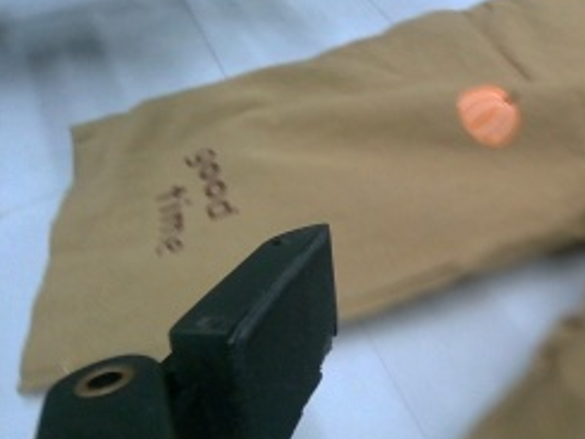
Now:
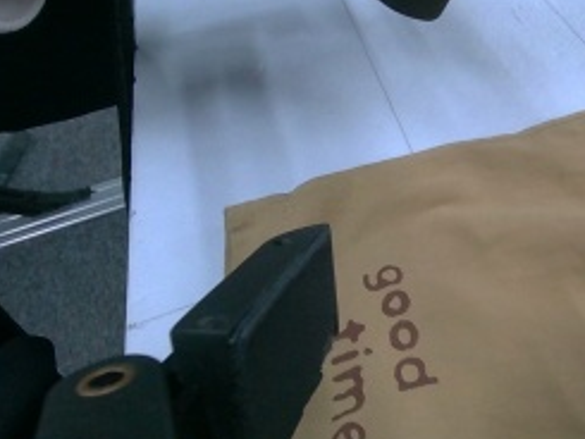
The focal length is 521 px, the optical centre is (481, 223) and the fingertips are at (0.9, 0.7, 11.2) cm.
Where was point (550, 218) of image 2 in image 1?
[326, 107]
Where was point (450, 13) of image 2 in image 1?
out of view
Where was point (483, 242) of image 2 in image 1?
[275, 126]
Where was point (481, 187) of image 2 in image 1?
[277, 95]
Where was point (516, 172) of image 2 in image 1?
[304, 83]
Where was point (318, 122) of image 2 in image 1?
[152, 73]
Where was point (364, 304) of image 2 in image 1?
[183, 173]
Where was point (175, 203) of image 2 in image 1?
[27, 135]
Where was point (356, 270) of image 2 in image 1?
[179, 156]
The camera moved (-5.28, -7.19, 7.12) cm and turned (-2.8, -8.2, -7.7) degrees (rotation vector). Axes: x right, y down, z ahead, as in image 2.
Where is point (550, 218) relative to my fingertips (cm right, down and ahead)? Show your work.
Same point in image 1: (326, 107)
Lens distortion: small
With the camera's turn undone = (326, 107) rotated by (2.8, 8.2, 7.7) degrees = (421, 69)
Disparity in y = 69 − 218 = -149 px
Pixels from centre = 69 − 223 = -154 px
Depth = (focal length × move down − pixels from centre × move ahead) ÷ disparity = (521 × (-7.19) − (-154) × 7.12) ÷ (-149) = (-3745.99 − (-1096.48)) ÷ (-149) = -2649.51 ÷ (-149) = 17.8 cm
Right of the camera = (x − centre x) × depth ÷ focal length = (550 − 481) × 17.8 ÷ 521 = 2.4 cm
Down from the camera = (y − centre y) × depth ÷ focal length = (218 − 223) × 17.8 ÷ 521 = -0.2 cm
From the fingertips = (right, down, depth) − fingertips = (2.4, -0.2, 17.8) − (0.9, 0.7, 11.2) = (1.5, -0.9, 6.6) cm
Would the fingertips close on that exact spot? no
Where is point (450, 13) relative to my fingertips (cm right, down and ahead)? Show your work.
Same point in image 1: out of view, so can't triangulate
Estimated depth ≈ 25.9 cm
Right of the camera = (x − centre x) × depth ÷ focal length = (450 − 481) × 25.9 ÷ 521 = -1.5 cm
Down from the camera = (y − centre y) × depth ÷ focal length = (13 − 223) × 25.9 ÷ 521 = -10.4 cm
From the fingertips = (right, down, depth) − fingertips = (-1.5, -10.4, 25.9) − (0.9, 0.7, 11.2) = (-2.4, -11.1, 14.7) cm
Would the fingertips close on that exact spot? no
